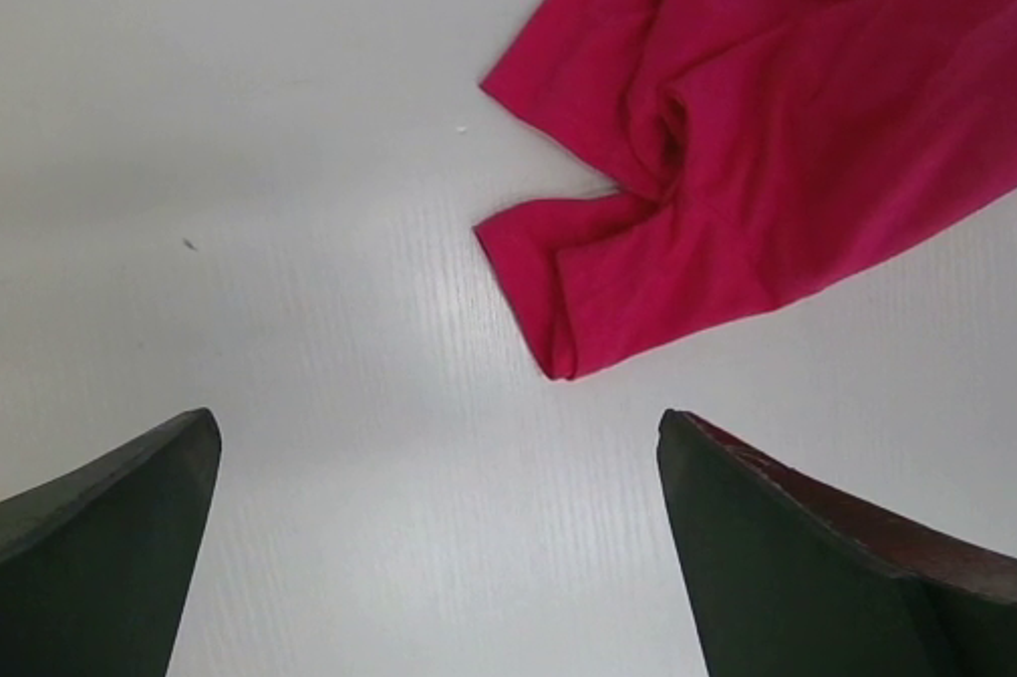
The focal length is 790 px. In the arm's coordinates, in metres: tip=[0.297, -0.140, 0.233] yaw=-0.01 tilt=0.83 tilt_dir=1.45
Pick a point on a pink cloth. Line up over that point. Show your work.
Pink cloth: at (808, 71)
Where the gripper would land: (381, 339)
Error right in the picture ≈ 0.189 m
Error up in the picture ≈ 0.121 m
Picture right, in the arm's axes = (cos(yaw), sin(yaw)) = (cos(-0.01), sin(-0.01)) = (1.000, -0.010)
Picture up, in the arm's axes = (-sin(yaw), cos(yaw)) = (0.010, 1.000)
Move = error right × picture right + error up × picture up = 0.189 × (1.000, -0.010) + 0.121 × (0.010, 1.000) = (0.190, 0.119) m
New position = tip + move = (0.297, -0.140) + (0.190, 0.119) = (0.487, -0.021) m
Length of the move = √(0.190² + 0.119²) = 0.224 m
Lined up before the move (within 0.02 m)? 0.224 ≥ 0.02, so no
